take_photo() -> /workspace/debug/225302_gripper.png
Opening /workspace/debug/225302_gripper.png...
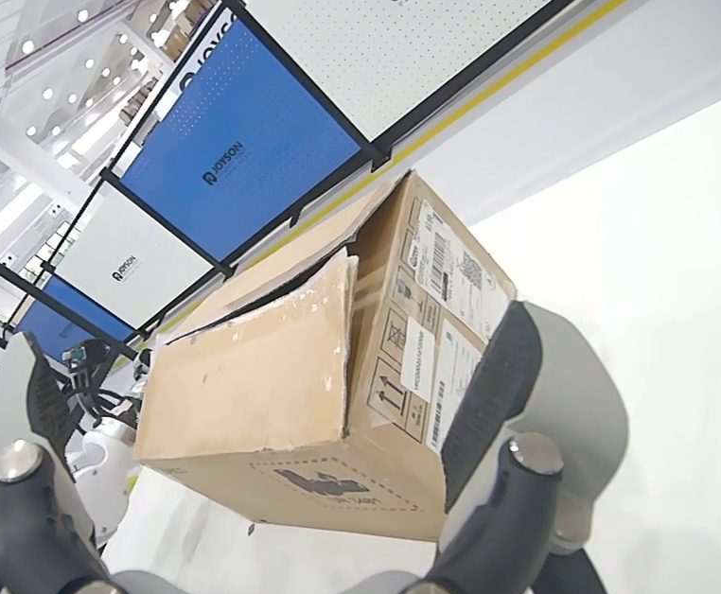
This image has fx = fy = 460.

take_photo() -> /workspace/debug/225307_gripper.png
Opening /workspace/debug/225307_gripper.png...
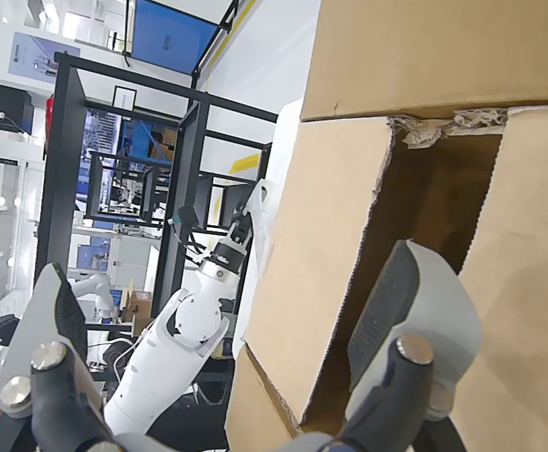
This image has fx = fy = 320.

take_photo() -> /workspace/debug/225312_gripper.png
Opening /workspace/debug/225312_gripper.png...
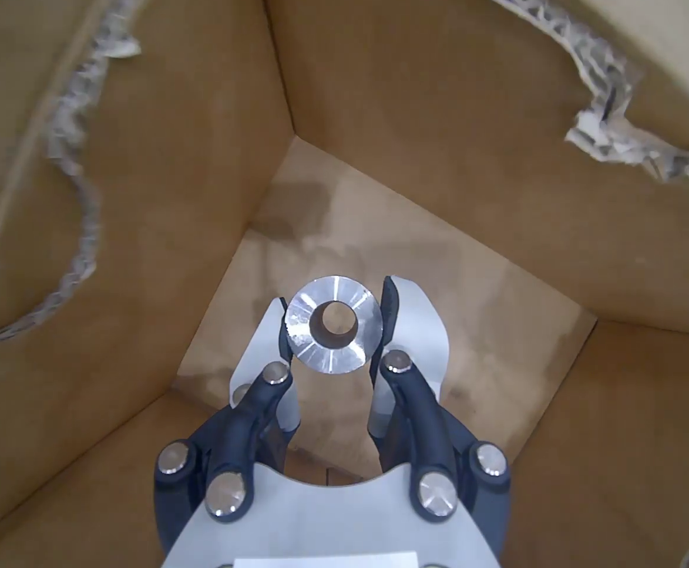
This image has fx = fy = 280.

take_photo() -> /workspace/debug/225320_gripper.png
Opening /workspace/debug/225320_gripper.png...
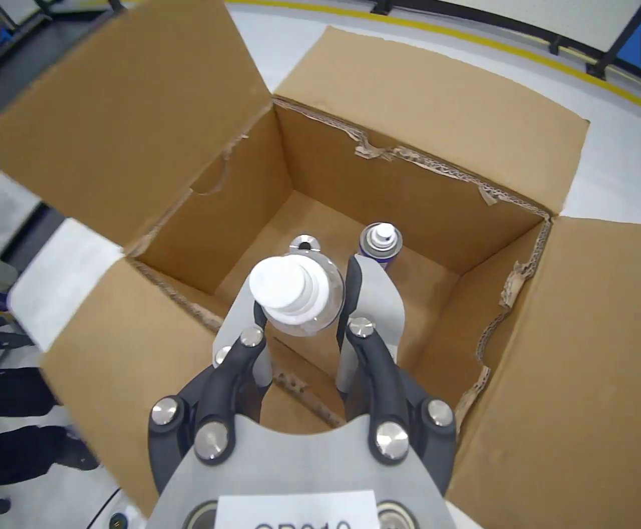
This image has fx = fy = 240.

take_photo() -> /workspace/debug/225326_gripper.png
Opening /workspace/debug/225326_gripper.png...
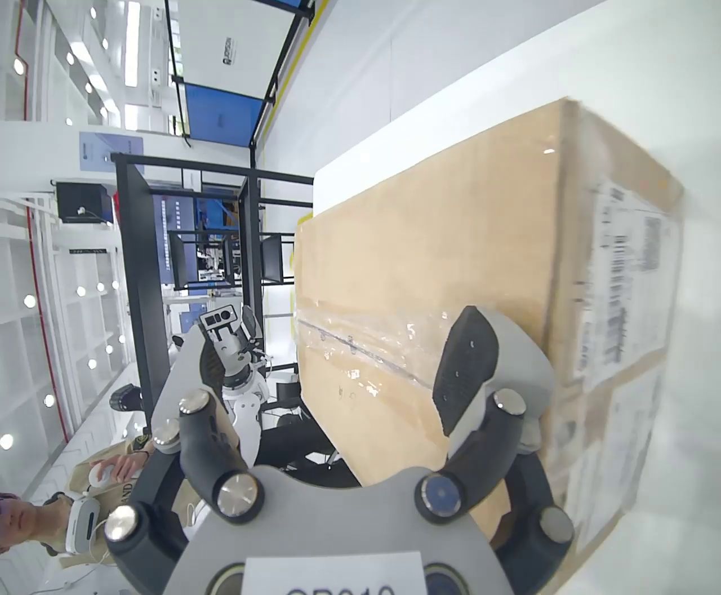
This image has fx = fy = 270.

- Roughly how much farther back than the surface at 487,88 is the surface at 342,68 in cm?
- about 143cm
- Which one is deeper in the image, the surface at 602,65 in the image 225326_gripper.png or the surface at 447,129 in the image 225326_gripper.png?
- the surface at 447,129 in the image 225326_gripper.png
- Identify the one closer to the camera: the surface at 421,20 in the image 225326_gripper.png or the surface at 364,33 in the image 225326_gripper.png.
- the surface at 421,20 in the image 225326_gripper.png
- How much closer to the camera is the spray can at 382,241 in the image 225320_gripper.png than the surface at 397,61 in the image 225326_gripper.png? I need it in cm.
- 101cm
